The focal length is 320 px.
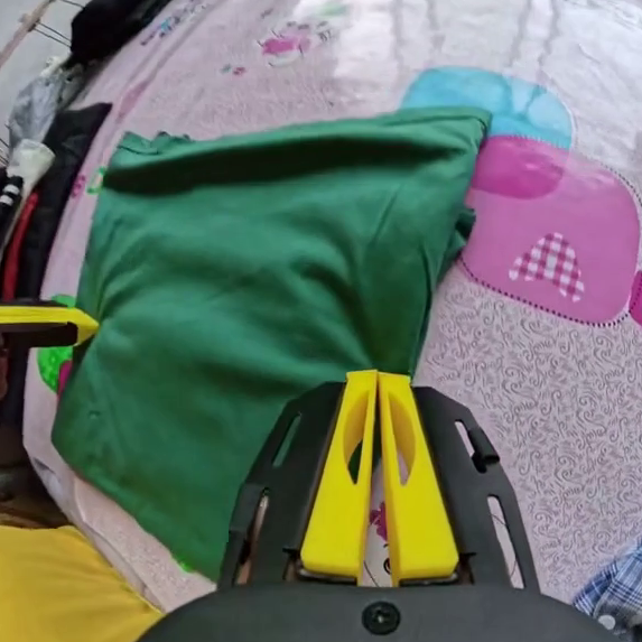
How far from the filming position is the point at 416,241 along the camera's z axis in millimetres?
191

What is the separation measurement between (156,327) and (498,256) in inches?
11.01

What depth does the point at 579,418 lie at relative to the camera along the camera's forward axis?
15.8 centimetres

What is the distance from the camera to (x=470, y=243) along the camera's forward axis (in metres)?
0.21

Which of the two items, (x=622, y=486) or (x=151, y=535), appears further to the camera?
(x=151, y=535)

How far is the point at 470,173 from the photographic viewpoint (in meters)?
0.19

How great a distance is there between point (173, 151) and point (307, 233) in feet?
0.67

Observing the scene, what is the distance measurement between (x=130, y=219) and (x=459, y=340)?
0.35 meters

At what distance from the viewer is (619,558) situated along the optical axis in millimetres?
117

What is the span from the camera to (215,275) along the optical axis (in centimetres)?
25.4

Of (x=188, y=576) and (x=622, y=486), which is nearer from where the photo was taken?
(x=622, y=486)

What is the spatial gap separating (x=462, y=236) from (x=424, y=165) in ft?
0.19

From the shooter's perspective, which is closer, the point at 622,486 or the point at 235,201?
the point at 622,486

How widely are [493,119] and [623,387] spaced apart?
9.32 inches

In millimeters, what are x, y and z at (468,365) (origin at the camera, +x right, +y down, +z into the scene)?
(98, 28, 194)

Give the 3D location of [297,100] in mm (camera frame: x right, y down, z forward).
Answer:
(-32, -230, 293)

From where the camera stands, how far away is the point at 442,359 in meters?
0.20

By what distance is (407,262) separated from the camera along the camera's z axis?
0.633ft

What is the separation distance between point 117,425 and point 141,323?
0.359ft

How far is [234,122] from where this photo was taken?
0.32 metres

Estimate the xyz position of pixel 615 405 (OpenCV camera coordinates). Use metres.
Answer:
(0.200, 0.050, 0.149)
